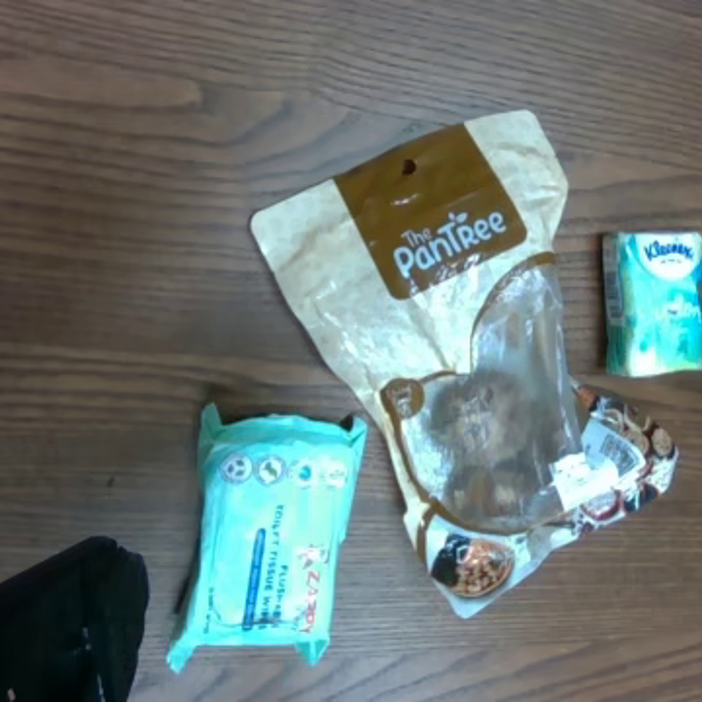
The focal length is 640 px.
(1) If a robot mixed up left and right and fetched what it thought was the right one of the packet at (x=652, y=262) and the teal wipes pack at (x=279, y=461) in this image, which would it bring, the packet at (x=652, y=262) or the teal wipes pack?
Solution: The teal wipes pack.
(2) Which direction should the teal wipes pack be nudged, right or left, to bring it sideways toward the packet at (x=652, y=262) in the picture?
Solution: Right.
